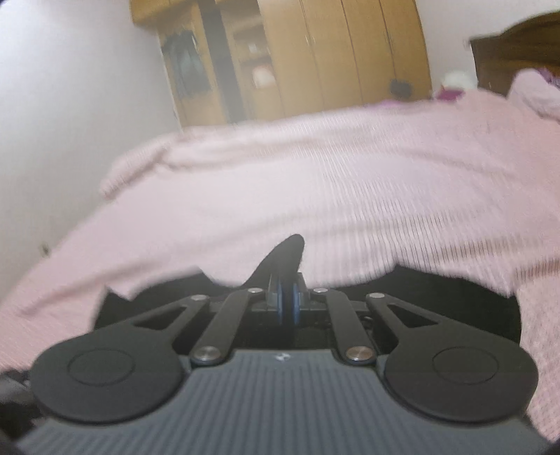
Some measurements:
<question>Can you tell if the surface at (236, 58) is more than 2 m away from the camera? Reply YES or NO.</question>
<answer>YES.</answer>
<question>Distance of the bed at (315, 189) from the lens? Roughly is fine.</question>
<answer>Around 0.52 m.</answer>
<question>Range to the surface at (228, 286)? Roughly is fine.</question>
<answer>Around 0.32 m.</answer>
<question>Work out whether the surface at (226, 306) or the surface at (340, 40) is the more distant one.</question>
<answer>The surface at (340, 40).</answer>
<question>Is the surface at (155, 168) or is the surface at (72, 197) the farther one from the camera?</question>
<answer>The surface at (72, 197).</answer>
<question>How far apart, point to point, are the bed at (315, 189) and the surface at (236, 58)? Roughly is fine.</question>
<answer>Around 3.10 m.</answer>
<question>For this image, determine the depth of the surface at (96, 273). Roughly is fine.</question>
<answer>Around 0.38 m.</answer>
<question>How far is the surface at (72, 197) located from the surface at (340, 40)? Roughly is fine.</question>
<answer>Around 2.85 m.</answer>
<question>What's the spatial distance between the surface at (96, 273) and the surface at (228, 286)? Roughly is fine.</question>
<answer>Around 0.28 m.</answer>
